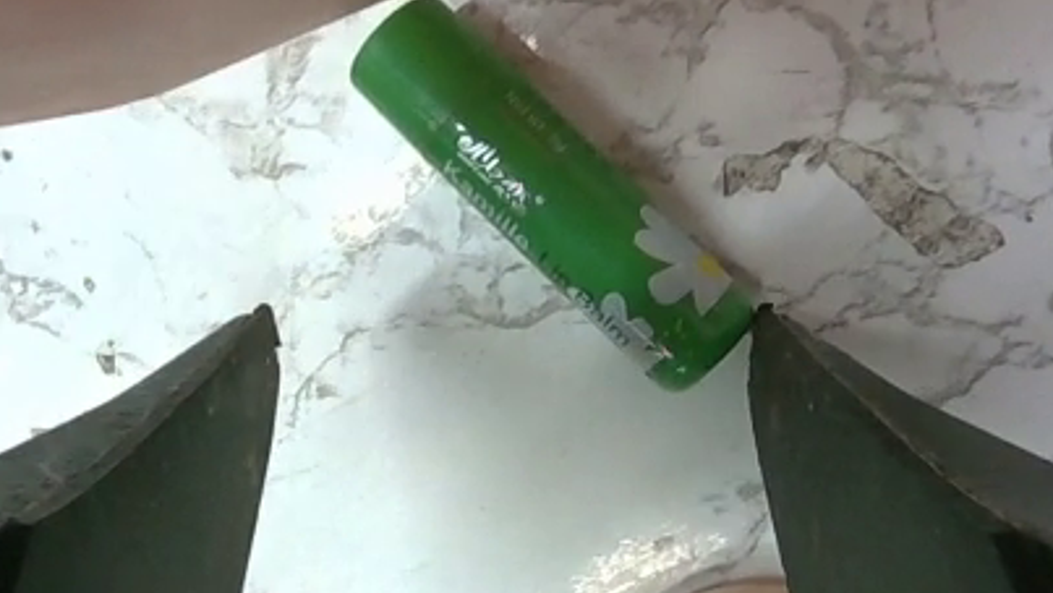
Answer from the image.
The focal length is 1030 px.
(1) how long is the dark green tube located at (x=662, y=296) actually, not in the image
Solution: About 7 centimeters.
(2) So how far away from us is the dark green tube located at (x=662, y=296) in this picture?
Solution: About 14 centimeters.
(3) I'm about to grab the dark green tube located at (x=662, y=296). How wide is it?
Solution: About 2 centimeters.
